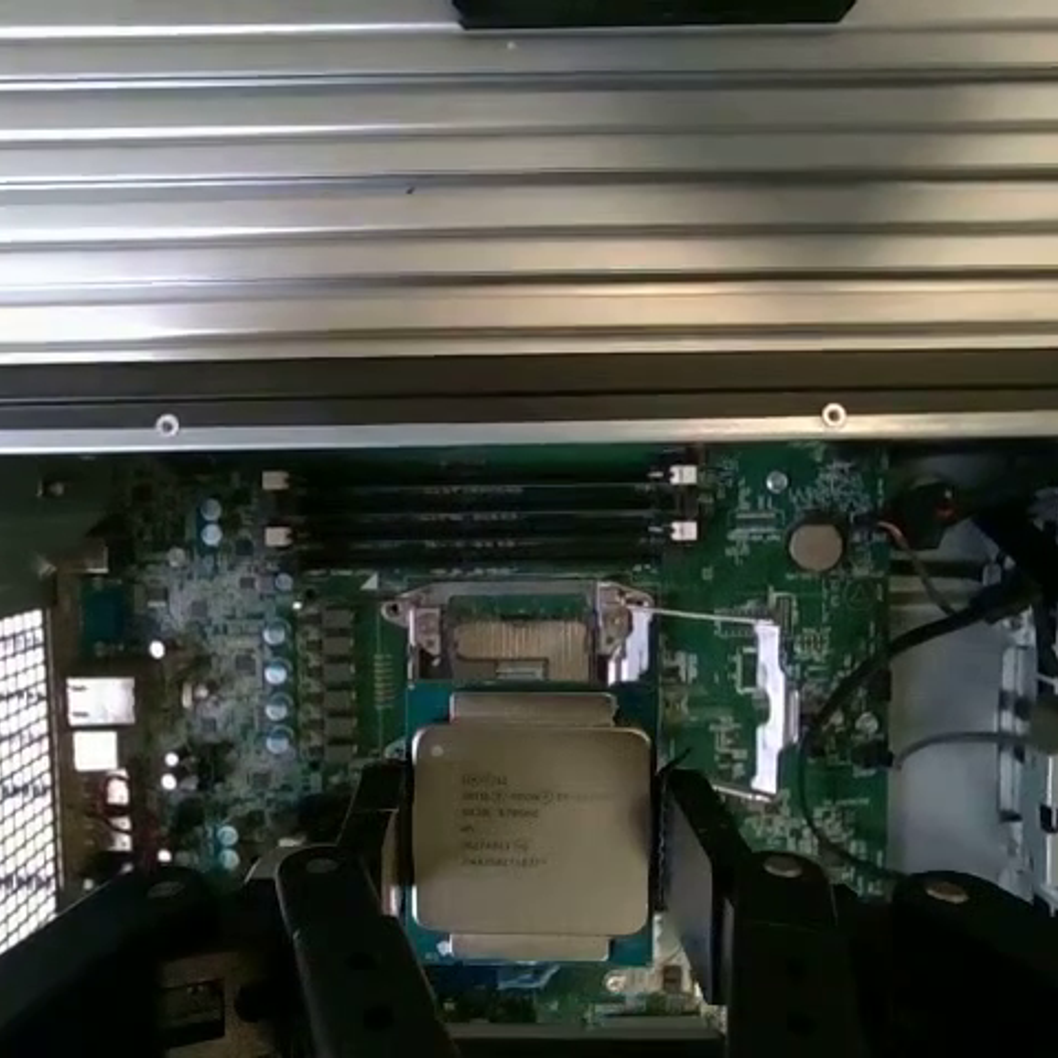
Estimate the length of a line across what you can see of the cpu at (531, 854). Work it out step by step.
Physical size ~ 4.0 cm
Endpoints: (531, 693), (531, 948)
Size in the image = 948 - 693 = 255 px
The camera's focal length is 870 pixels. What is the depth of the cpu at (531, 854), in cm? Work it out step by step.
Depth = focal length * physical size / size in the image = 870 * 4.0 / 255 = 13.6 cm
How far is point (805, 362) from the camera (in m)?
0.177
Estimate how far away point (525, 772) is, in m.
0.140
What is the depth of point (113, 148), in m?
0.343
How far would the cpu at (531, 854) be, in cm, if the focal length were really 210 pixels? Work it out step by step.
Depth = focal length * physical size / size in the image = 210 * 4.0 / 255 = 3.3 cm
